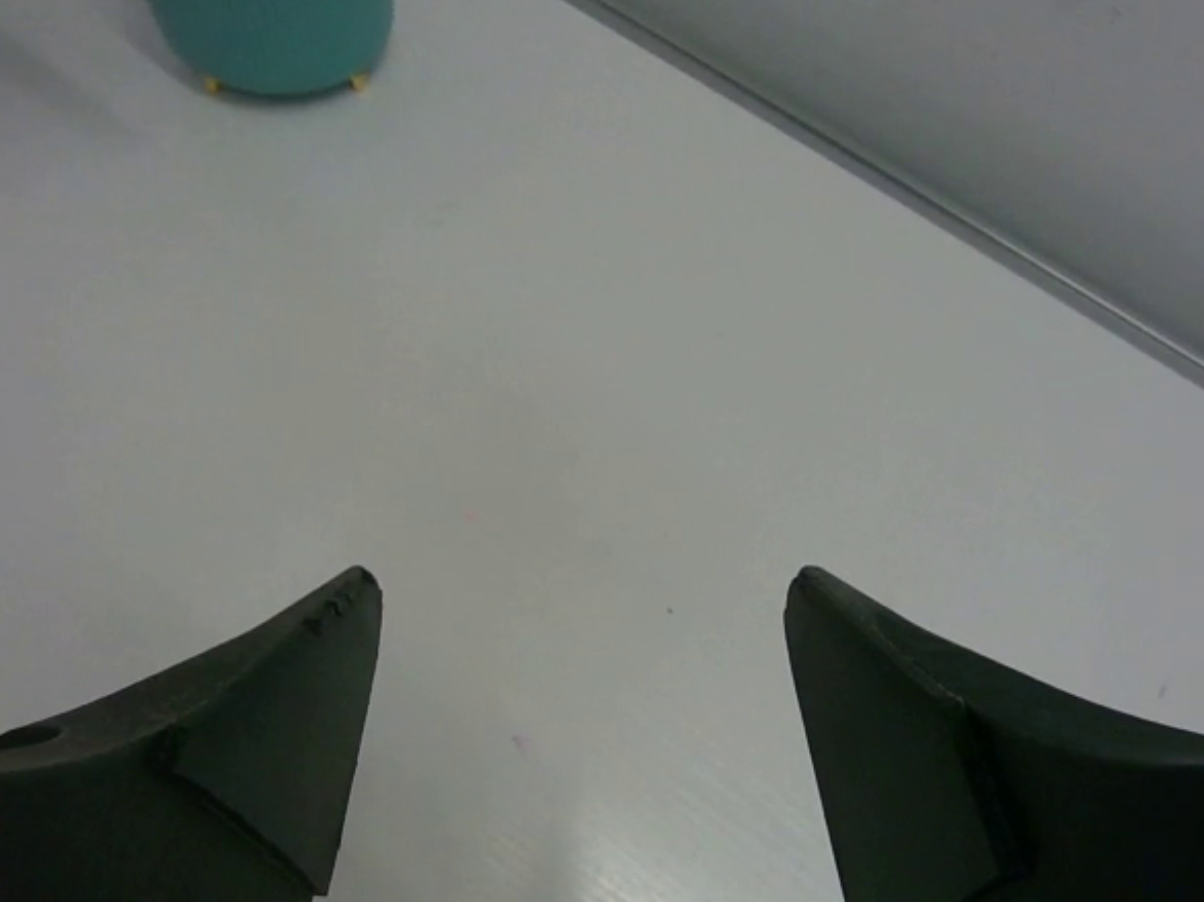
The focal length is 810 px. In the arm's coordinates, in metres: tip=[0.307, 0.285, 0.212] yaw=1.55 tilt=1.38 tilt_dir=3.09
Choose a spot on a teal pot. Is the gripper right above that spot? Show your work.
Teal pot: pixel (261, 27)
Spot straight below the gripper: (520, 785)
Offset right in the image ≈ -0.164 m
Offset up in the image ≈ 0.390 m
Image right, in the arm's axes = (cos(yaw), sin(yaw)) = (cos(1.55), sin(1.55)) = (0.021, 1.000)
Image up, in the arm's axes = (-sin(yaw), cos(yaw)) = (-1.000, 0.021)
Move = offset right × image right + offset up × image up = -0.164 × (0.021, 1.000) + 0.390 × (-1.000, 0.021) = (-0.393, -0.156) m
New position = tip + move = (0.307, 0.285) + (-0.393, -0.156) = (-0.086, 0.129) m
Length of the move = √((-0.393)² + (-0.156)²) = 0.423 m
Lined up (within 0.02 m)? 0.423 ≥ 0.02, so no
